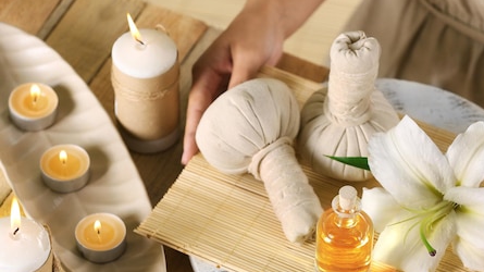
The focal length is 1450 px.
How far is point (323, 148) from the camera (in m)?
1.111
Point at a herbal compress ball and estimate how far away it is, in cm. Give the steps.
Pixel: (261, 148)
Edge pixels: (231, 89), (311, 235)
Apparent size = √((311 − 231)² + (235 − 89)²) = 166 px
Real size ≈ 12.5 cm
Depth = focal length × real size / apparent size = 1450 × 12.5 / 166 = 109.2 cm
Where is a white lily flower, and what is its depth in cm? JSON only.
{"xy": [445, 204], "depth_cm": 105.2}
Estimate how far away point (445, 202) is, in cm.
105.2
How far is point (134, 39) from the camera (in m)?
1.143
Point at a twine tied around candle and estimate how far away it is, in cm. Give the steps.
Pixel: (141, 88)
Edge pixels: (113, 86), (176, 89)
Apparent size = √((176 − 113)² + (89 − 86)²) = 63 px
Real size ≈ 5.0 cm
Depth = focal length × real size / apparent size = 1450 × 5.0 / 63 = 115.1 cm
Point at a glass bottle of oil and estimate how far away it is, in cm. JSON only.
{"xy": [344, 244], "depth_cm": 105.3}
